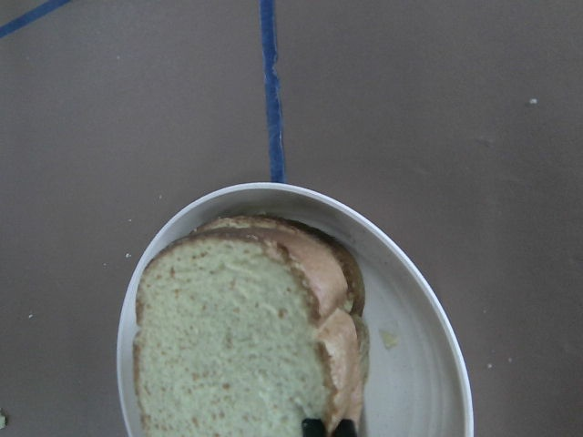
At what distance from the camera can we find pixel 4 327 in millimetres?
370

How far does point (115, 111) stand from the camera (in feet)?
1.00

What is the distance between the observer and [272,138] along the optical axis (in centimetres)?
24.3

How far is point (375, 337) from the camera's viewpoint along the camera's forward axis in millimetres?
210

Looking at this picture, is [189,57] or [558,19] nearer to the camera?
[558,19]

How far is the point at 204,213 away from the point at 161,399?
0.10 meters

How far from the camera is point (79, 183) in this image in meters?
0.32

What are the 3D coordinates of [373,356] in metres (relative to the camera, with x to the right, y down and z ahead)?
(0.041, 0.070, 0.211)

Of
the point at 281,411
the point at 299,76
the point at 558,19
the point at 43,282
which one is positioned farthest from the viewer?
the point at 43,282

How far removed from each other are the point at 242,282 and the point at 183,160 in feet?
0.46

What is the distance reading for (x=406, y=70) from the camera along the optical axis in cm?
20.9

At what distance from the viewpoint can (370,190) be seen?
0.710ft

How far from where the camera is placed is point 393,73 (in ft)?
0.69

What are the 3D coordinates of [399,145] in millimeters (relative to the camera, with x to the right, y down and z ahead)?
(53, -36, 210)

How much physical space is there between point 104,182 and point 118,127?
4.2 centimetres

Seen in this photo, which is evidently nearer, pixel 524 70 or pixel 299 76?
pixel 524 70

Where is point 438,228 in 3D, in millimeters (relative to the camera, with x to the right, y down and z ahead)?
(70, 5, 201)

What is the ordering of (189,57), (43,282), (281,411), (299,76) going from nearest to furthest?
(281,411) < (299,76) < (189,57) < (43,282)

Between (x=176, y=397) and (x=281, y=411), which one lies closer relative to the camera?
(x=281, y=411)

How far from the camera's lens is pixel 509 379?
18.6 centimetres

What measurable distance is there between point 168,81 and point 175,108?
0.02m

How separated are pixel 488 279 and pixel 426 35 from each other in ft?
0.39

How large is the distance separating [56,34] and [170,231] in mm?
215
